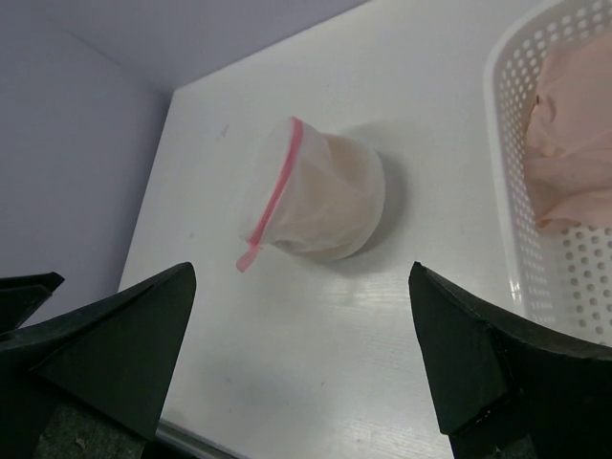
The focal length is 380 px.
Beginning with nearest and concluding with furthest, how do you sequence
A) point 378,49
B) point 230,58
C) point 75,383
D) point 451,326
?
point 75,383
point 451,326
point 378,49
point 230,58

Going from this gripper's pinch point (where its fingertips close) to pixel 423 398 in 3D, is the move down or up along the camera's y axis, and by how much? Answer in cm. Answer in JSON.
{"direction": "down", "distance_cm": 15.4}

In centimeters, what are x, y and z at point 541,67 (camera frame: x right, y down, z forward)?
(21.7, -15.2, 35.3)

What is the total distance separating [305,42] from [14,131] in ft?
1.897

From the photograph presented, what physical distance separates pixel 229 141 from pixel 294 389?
0.469m

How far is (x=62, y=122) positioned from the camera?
2.551 feet

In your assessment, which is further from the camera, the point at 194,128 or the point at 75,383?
the point at 194,128

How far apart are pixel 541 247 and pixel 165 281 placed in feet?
1.114

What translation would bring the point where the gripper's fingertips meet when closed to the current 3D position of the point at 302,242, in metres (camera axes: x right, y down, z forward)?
(-0.008, -0.001, 0.284)

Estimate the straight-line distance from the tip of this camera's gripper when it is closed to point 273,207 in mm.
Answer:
242

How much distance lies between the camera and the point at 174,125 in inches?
34.50

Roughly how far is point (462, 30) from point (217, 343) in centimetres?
55.9

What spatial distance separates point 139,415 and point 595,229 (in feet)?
1.248

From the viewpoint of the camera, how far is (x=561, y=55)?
347mm

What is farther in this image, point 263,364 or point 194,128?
point 194,128

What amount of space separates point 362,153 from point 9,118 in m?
0.691

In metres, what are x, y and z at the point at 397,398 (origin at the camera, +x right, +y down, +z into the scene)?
(0.088, 0.179, 0.393)

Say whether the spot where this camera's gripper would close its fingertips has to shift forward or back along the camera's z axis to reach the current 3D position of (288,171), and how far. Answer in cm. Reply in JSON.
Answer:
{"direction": "forward", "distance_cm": 23.4}

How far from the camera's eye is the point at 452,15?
501 millimetres

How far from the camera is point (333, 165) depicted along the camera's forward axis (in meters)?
0.426

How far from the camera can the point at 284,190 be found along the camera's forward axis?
1.255ft

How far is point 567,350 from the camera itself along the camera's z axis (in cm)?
6.9

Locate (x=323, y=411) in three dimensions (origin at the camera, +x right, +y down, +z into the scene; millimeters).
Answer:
(11, 215, 437)

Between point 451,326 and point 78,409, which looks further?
point 451,326

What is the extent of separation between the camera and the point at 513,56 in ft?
1.179

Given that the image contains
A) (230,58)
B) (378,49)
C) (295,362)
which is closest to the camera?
(295,362)

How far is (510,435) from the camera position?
0.074 m
